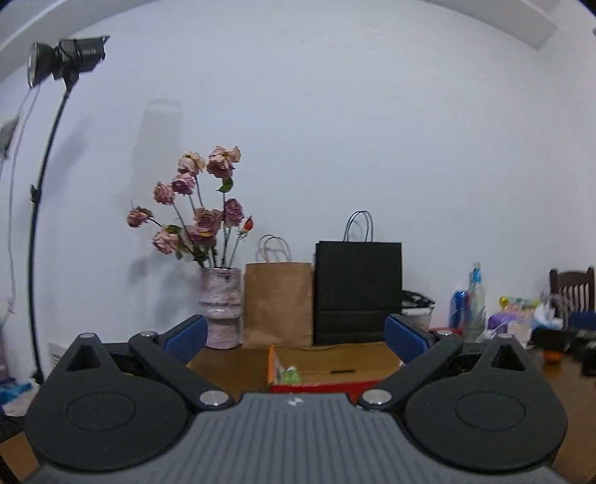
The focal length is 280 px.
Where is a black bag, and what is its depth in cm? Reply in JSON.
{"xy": [357, 276], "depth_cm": 77.2}
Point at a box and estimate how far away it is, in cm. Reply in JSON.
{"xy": [340, 368], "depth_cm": 58.7}
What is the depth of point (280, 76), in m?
0.949
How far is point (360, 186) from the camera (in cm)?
90.6
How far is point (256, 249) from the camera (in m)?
0.886
